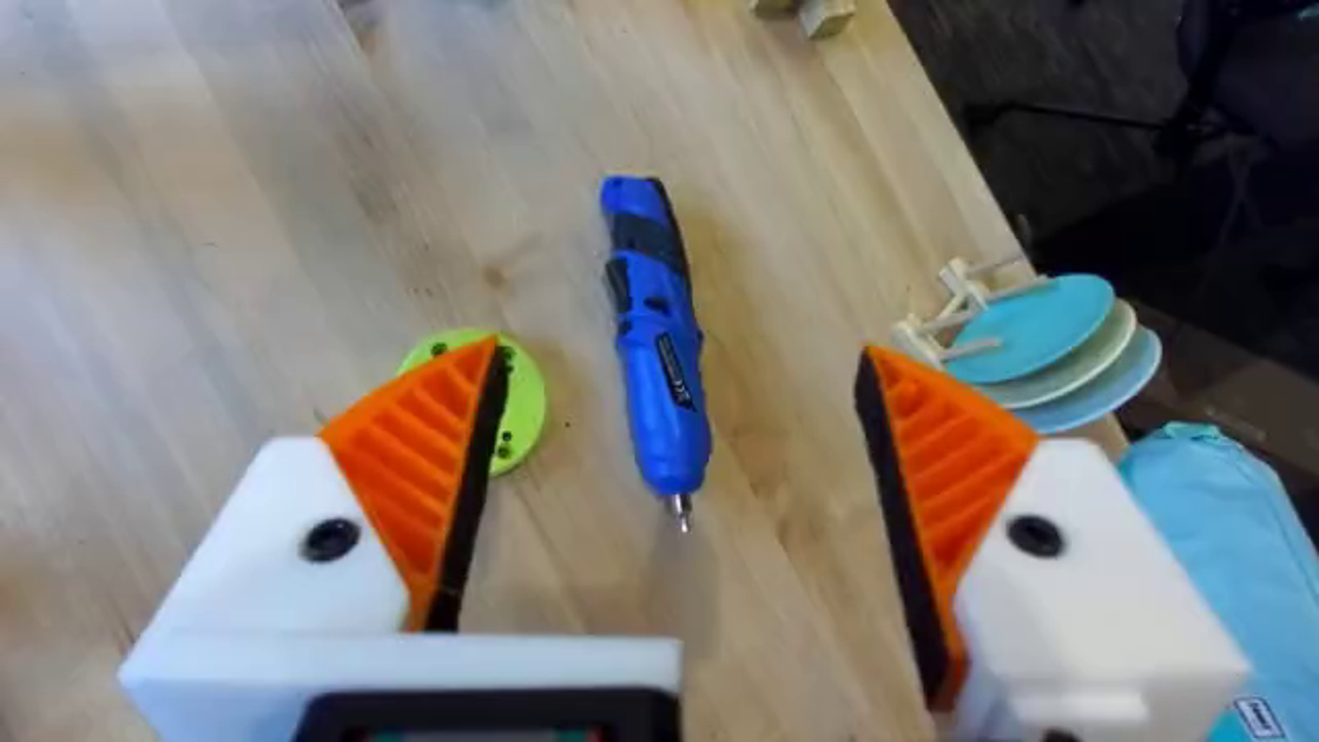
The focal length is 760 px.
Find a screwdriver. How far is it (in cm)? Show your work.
Location: (654, 330)
Edges: (638, 178), (678, 496)
Size in the image = √((678 - 638)² + (496 - 178)²) = 321 px
Physical size ≈ 20.1 cm
Distance = focal length · physical size / size in the image = 760 · 20.1 / 321 = 47.6 cm
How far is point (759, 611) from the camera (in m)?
0.49
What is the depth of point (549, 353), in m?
0.48
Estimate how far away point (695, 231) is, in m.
0.53
